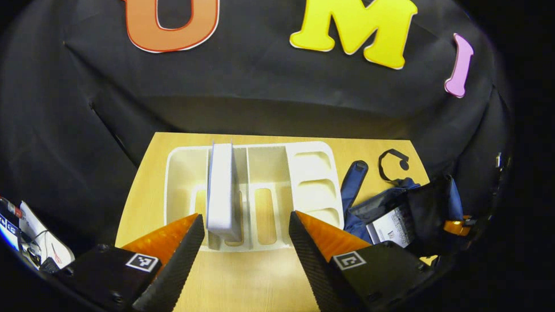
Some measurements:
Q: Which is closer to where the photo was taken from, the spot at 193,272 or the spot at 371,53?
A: The spot at 193,272
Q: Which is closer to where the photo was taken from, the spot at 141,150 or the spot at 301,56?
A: The spot at 301,56
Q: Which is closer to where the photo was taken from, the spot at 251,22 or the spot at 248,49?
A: The spot at 251,22
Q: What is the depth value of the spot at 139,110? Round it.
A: 47 centimeters
